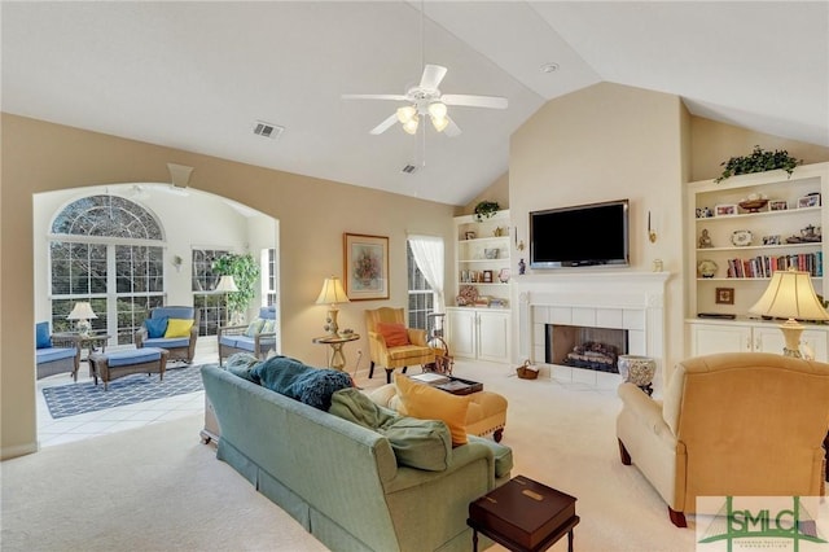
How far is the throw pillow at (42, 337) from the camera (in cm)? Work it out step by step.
Edge pixels: (41, 322), (44, 348)
Actual span ≈ 37.1 cm
Span in pixels = √((44 - 41)² + (348 - 322)²) = 26 px
Focal length ≈ 400 px
Distance = focal length · actual span / span in pixels = 400 · 37.1 / 26 = 570.8 cm
